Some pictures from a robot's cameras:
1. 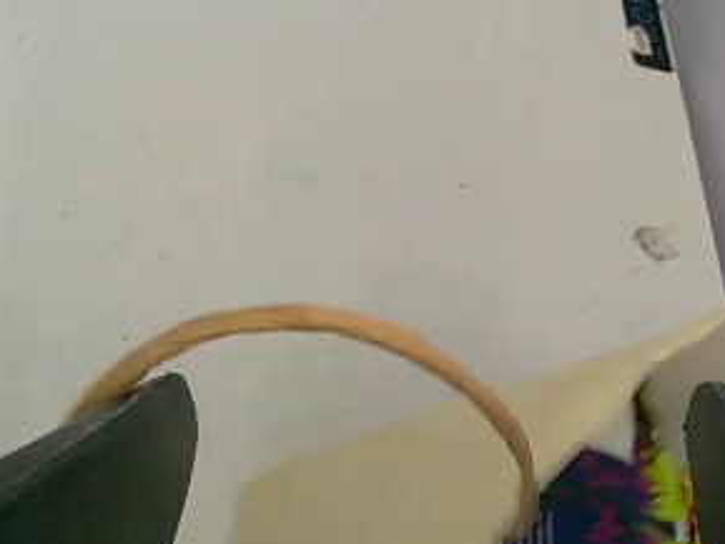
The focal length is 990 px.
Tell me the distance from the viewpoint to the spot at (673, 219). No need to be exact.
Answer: Close to 64 cm.
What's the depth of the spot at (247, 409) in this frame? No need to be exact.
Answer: Roughly 48 cm.
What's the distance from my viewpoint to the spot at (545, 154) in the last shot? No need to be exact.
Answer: Looks like 63 cm.
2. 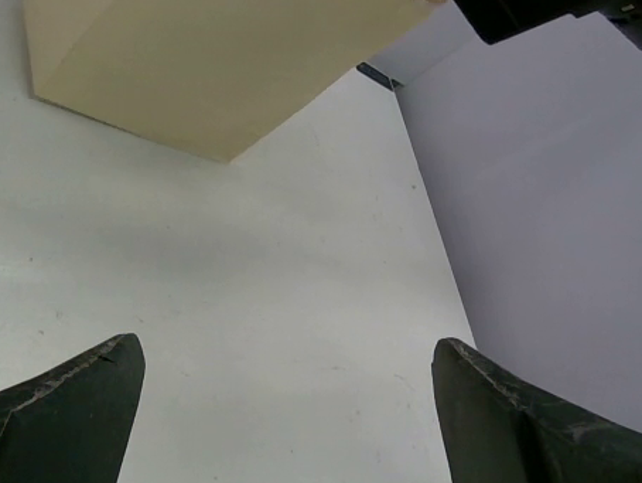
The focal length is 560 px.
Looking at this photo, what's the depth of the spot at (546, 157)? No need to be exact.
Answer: About 89 cm.
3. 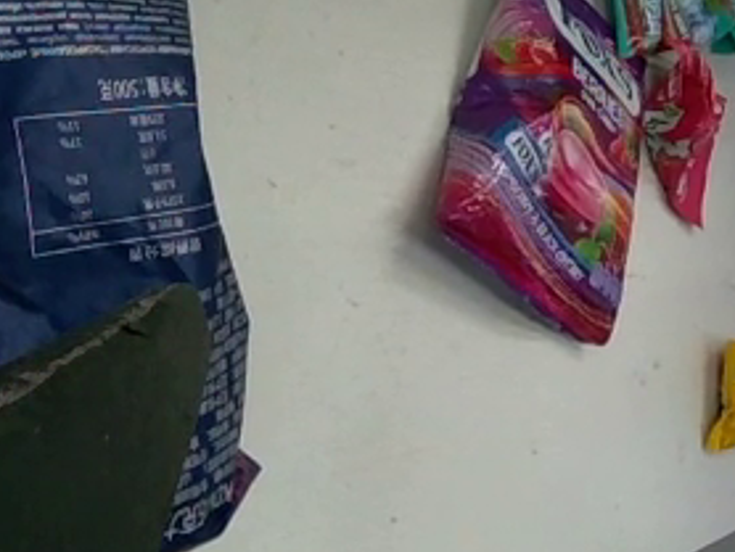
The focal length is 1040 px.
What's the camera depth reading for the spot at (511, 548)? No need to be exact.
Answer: The depth is 46 cm.
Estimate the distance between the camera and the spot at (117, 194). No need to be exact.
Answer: About 27 cm.
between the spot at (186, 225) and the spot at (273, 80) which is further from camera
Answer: The spot at (273, 80), by depth.
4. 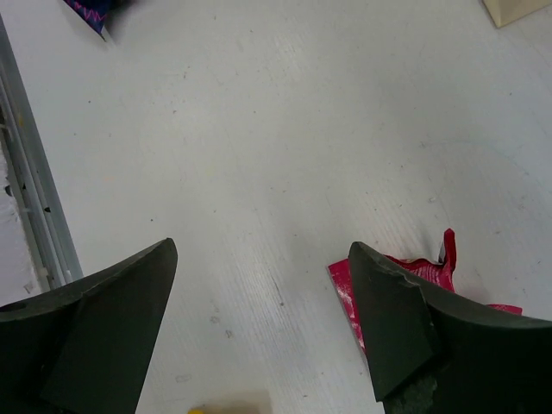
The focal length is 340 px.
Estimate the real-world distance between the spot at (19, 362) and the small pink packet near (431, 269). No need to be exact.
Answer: Somewhere around 23 cm.
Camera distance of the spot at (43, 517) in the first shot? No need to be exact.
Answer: Approximately 10 cm.
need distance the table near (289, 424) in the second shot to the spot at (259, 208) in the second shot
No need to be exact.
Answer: Close to 23 cm.
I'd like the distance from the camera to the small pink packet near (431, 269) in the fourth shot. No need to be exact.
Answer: Approximately 23 cm.
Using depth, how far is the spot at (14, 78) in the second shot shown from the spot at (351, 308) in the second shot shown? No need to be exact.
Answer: 41 cm or so.
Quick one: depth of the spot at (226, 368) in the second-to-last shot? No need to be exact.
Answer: About 31 cm from the camera.
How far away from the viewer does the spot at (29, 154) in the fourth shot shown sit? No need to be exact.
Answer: Close to 33 cm.
